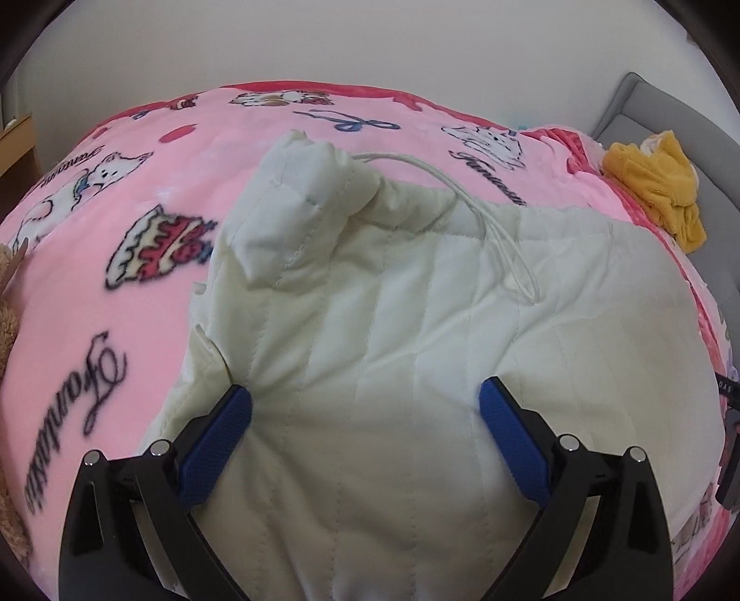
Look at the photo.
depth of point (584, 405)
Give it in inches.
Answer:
The camera sees point (584, 405) at a depth of 4.9 inches.
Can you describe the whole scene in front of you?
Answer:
A pale, cream-coloured quilted fabric item with a thin cord lies bunched up on a pink blanket printed with white cats, bows and the word "Fantastic". My two black gripper fingers with blue pads are at the bottom of the view, over the fabric. Behind it are a plain pale wall, a grey padded surface and a crumpled yellow item on the right.
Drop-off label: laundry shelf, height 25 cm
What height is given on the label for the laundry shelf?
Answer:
The label gives a height of 25 cm for the laundry shelf.
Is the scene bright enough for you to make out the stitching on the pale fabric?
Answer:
Yes, the scene is lit well enough that the stitched lines on the pale fabric are visible.
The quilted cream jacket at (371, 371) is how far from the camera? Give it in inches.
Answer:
The quilted cream jacket at (371, 371) appears at a camera distance of 5.5 inches.
